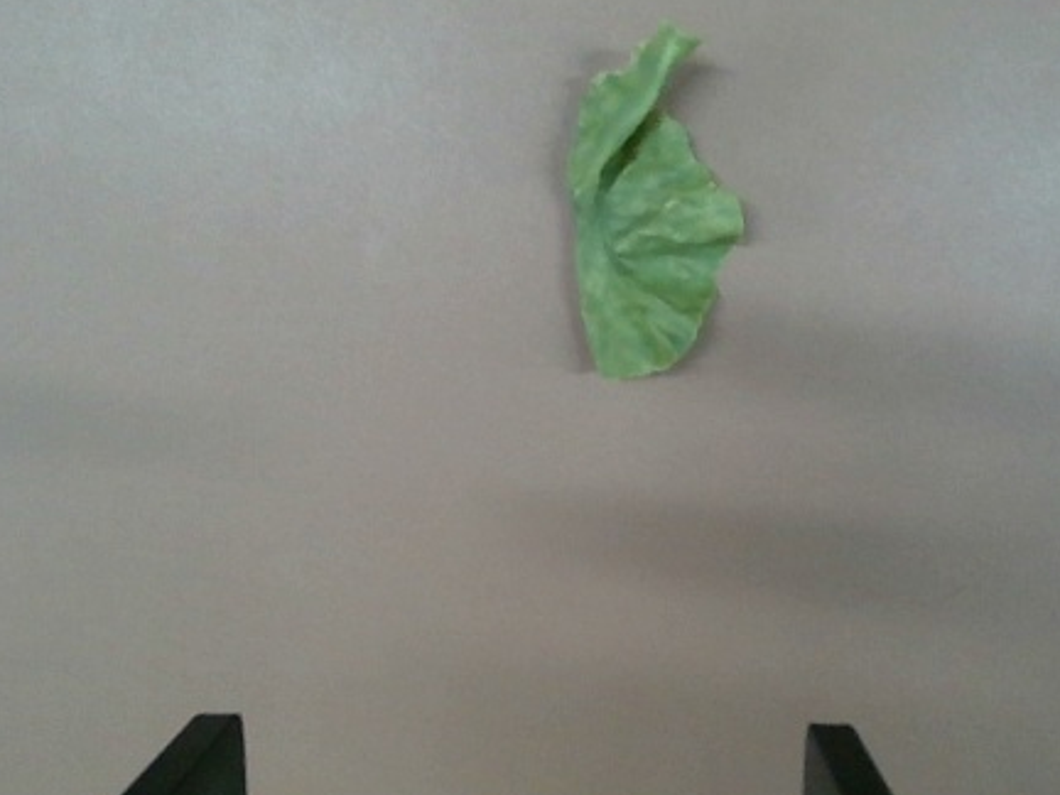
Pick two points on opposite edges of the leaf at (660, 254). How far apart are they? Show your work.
Actual span ≈ 13.1 cm
Endpoints: (640, 50), (672, 367)
Span in pixels = √((672 - 640)² + (367 - 50)²) = 319 px
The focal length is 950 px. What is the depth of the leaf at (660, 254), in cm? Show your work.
Depth = focal length · actual span / span in pixels = 950 · 13.1 / 319 = 39.0 cm
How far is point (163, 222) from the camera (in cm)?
40.4
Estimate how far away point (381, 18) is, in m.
0.388
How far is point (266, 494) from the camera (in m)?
0.433
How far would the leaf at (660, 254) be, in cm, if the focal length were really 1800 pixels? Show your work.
Depth = focal length · actual span / span in pixels = 1800 · 13.1 / 319 = 73.9 cm
